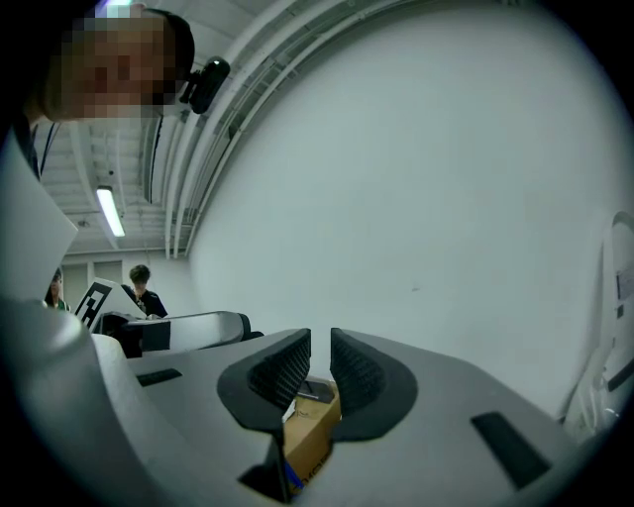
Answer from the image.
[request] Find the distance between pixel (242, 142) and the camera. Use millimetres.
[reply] ~1178 millimetres
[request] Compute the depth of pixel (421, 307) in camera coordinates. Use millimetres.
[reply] ~436 millimetres
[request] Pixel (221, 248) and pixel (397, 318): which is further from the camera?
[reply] pixel (221, 248)
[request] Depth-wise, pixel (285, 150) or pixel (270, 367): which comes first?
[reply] pixel (270, 367)
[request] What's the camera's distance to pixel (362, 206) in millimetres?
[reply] ~553 millimetres
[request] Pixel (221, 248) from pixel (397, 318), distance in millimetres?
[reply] ~1694 millimetres
